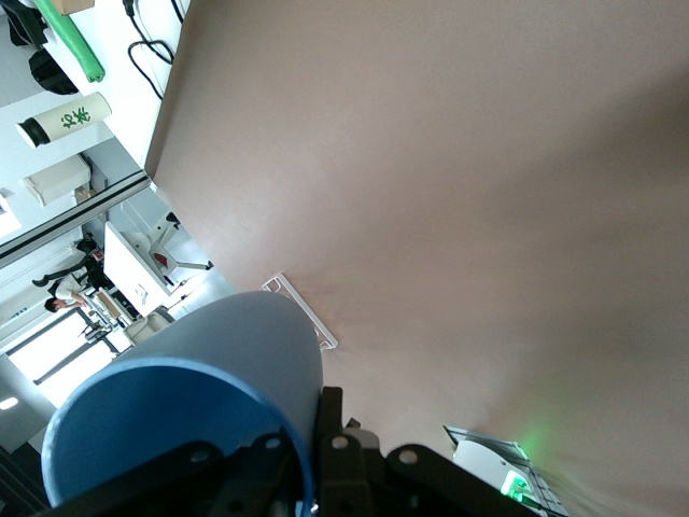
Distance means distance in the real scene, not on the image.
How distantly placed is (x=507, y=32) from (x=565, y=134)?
0.349 feet

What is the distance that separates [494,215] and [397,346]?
430 millimetres

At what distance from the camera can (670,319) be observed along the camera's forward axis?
1.412 feet

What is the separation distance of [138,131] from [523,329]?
3.314 feet

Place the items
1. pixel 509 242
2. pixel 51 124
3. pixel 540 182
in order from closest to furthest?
pixel 540 182 < pixel 509 242 < pixel 51 124

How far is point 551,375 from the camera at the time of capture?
1.975 feet

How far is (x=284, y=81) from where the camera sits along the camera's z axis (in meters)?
0.594

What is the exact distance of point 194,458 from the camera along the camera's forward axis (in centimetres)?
10.8

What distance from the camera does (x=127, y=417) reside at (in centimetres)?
15.0

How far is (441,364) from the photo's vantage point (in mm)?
786

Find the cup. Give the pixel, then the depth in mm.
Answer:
(222, 372), 109 mm

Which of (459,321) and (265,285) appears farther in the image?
(265,285)

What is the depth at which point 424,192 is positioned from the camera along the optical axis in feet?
1.798

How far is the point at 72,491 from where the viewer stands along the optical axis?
0.417 feet

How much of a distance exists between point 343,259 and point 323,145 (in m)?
0.236

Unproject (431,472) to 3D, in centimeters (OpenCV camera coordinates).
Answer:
(2.1, 5.3, 10.3)

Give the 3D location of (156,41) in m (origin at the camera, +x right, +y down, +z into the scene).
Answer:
(-0.346, -0.397, 0.749)

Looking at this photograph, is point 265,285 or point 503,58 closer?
point 503,58
